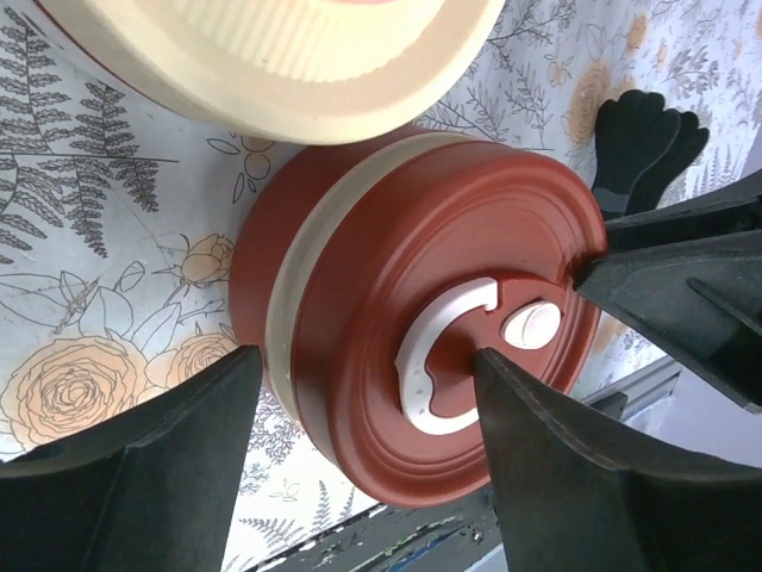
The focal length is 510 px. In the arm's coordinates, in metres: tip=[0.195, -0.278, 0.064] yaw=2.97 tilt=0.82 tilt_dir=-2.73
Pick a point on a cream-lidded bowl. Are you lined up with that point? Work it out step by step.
Cream-lidded bowl: at (314, 72)
Where the gripper would land if lowered vertically: (367, 356)
Error right in the image ≈ -0.015 m
Error up in the image ≈ 0.077 m
Image right, in the arm's axes = (cos(yaw), sin(yaw)) = (cos(2.97), sin(2.97)) = (-0.985, 0.171)
Image up, in the arm's axes = (-sin(yaw), cos(yaw)) = (-0.171, -0.985)
Move = error right × image right + error up × image up = -0.015 × (-0.985, 0.171) + 0.077 × (-0.171, -0.985) = (0.002, -0.078) m
Target = tip + move = (0.195, -0.278) + (0.002, -0.078) = (0.197, -0.356) m
Distance to move = √(0.002² + (-0.078)²) = 0.078 m
Lined up (within 0.02 m)? 0.078 ≥ 0.02, so no
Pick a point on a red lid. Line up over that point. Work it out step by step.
Red lid: at (482, 213)
Where the gripper would land if lowered vertically: (367, 356)
Error right in the image ≈ 0.024 m
Error up in the image ≈ 0.042 m
Image right, in the arm's axes = (cos(yaw), sin(yaw)) = (cos(2.97), sin(2.97)) = (-0.985, 0.171)
Image up, in the arm's axes = (-sin(yaw), cos(yaw)) = (-0.171, -0.985)
Move = error right × image right + error up × image up = 0.024 × (-0.985, 0.171) + 0.042 × (-0.171, -0.985) = (-0.031, -0.037) m
Target = tip + move = (0.195, -0.278) + (-0.031, -0.037) = (0.164, -0.315) m
Distance to move = √((-0.031)² + (-0.037)²) = 0.048 m
Lined up before the move (within 0.02 m)? 0.048 ≥ 0.02, so no
